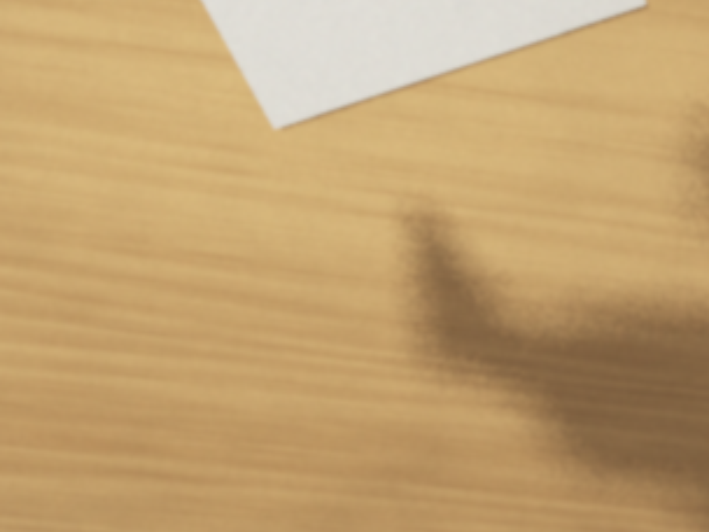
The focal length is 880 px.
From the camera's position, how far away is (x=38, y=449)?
1.204 feet

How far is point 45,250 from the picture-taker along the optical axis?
0.294 metres

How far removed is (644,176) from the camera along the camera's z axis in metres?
0.266

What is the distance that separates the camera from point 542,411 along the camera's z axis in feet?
1.127

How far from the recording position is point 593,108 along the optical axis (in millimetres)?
249

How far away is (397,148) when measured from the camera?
26.1 cm

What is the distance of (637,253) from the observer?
28.7 centimetres

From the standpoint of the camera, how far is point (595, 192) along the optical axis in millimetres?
271
